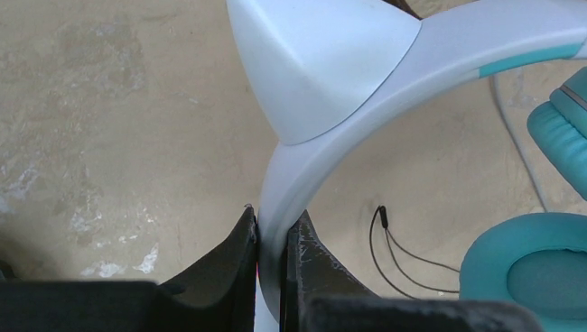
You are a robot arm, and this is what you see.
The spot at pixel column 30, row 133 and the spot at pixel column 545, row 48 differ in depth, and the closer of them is the spot at pixel column 545, row 48.
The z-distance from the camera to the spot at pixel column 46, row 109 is 14.4 in.
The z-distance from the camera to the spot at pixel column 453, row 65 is 3.3 in.
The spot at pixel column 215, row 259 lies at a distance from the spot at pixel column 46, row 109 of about 14.0 in.
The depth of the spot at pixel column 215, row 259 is 3.7 in.
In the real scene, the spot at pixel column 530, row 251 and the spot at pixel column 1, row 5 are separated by 18.6 in, point to point.
